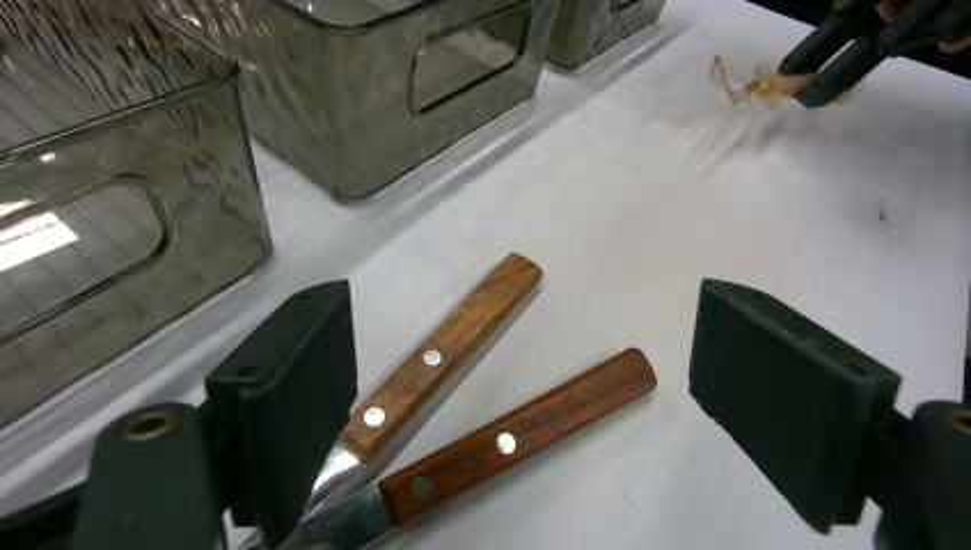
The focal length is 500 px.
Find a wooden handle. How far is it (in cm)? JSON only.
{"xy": [619, 381], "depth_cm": 16.7}
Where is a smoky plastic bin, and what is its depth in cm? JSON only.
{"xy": [133, 218], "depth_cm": 18.8}
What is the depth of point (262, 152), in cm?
22.8
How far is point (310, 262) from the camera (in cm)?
19.2
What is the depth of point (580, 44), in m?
0.308
